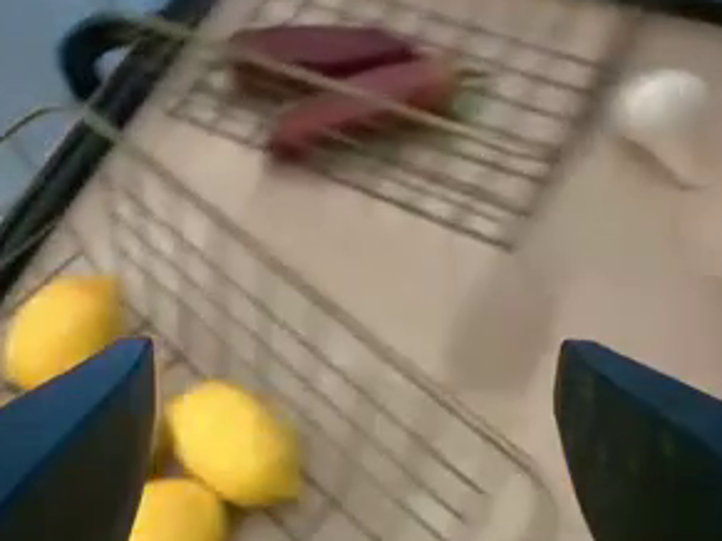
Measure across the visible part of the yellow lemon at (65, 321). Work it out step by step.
Physical size ≈ 6.8 cm
Endpoints: (6, 357), (117, 291)
Size in pixels = √((117 − 6)² + (357 − 291)²) = 129 px
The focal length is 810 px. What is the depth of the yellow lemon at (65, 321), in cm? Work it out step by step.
Depth = focal length × physical size ÷ size in pixels = 810 × 6.8 ÷ 129 = 42.7 cm
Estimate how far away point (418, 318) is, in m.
0.438
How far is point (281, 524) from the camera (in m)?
0.389
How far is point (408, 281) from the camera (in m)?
0.451
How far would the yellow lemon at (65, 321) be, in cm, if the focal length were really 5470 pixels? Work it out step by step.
Depth = focal length × physical size ÷ size in pixels = 5470 × 6.8 ÷ 129 = 288.3 cm
